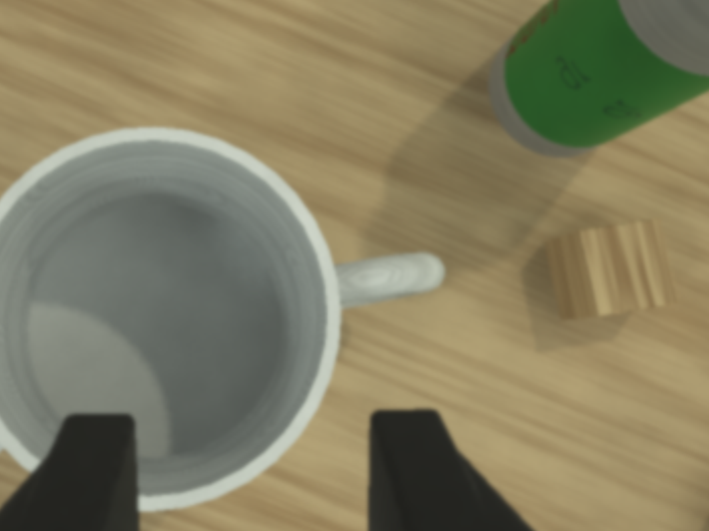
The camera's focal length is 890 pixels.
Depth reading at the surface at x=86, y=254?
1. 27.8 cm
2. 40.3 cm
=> 1. 27.8 cm
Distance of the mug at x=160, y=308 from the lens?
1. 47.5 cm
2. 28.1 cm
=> 2. 28.1 cm
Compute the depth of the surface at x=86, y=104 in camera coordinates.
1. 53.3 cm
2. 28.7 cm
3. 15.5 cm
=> 2. 28.7 cm
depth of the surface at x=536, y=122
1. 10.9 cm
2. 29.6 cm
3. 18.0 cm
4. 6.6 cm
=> 2. 29.6 cm
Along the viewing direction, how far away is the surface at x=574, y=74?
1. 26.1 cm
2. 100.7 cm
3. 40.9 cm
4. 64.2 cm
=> 1. 26.1 cm
